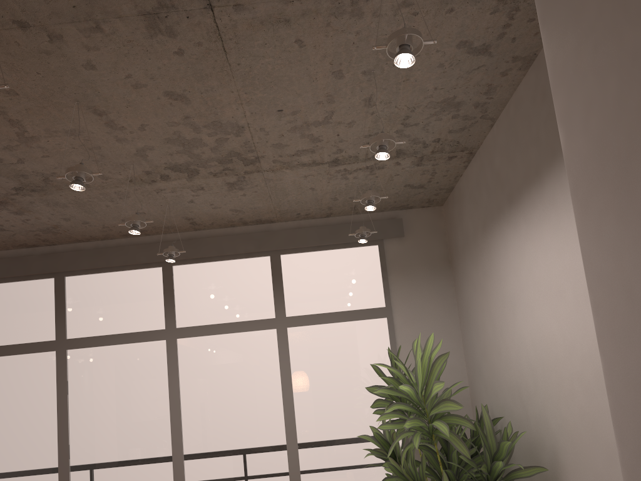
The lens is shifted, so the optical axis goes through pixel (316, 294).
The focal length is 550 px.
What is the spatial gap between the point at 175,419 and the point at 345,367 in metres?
1.59

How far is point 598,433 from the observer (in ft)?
8.59

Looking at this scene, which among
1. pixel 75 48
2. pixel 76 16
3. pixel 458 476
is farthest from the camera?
pixel 458 476

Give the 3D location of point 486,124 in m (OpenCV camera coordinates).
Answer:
(1.11, -1.10, 3.60)

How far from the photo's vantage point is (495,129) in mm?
3594

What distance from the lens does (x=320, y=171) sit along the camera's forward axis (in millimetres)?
4095

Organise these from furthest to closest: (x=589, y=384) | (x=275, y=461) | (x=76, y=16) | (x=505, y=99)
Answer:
1. (x=275, y=461)
2. (x=505, y=99)
3. (x=589, y=384)
4. (x=76, y=16)

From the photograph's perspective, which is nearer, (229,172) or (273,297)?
(229,172)

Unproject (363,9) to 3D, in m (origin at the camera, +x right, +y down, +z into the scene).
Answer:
(0.20, -1.22, 2.37)

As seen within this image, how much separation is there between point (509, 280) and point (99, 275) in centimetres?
366

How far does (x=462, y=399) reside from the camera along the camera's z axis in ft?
16.2

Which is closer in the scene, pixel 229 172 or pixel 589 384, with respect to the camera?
pixel 589 384

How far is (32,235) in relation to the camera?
16.0 feet

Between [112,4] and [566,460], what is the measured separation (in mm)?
3095

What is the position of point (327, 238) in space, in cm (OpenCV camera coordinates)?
(11, -52, 516)

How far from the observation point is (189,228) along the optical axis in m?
5.14

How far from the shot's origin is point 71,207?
432 cm

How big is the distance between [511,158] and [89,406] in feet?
13.3

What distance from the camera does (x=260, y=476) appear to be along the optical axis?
4.86 meters

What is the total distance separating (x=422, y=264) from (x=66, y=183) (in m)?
3.07

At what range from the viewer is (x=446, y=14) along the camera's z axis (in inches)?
96.5

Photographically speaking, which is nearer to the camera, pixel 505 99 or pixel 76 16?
pixel 76 16

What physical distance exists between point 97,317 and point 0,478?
5.36 ft
